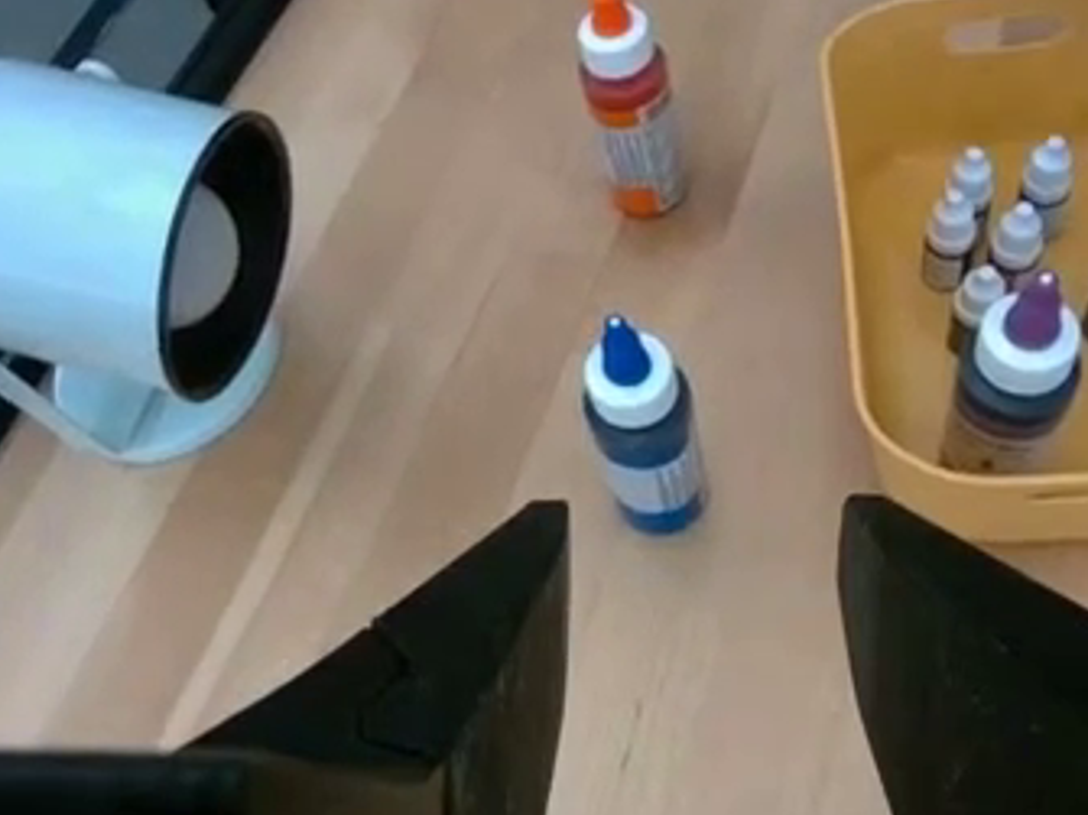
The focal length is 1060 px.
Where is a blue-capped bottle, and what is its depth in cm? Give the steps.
Pixel: (634, 388)
Edge pixels: (591, 432), (694, 416)
Apparent size = sqrt((694 - 591)**2 + (432 - 416)**2) = 104 px
Actual size ~ 3.3 cm
Distance = focal length * actual size / apparent size = 1060 * 3.3 / 104 = 33.6 cm
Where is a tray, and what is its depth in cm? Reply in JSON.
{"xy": [1005, 66], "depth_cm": 40.6}
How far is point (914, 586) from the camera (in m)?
0.084
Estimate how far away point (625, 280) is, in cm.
45.7
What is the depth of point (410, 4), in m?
0.580
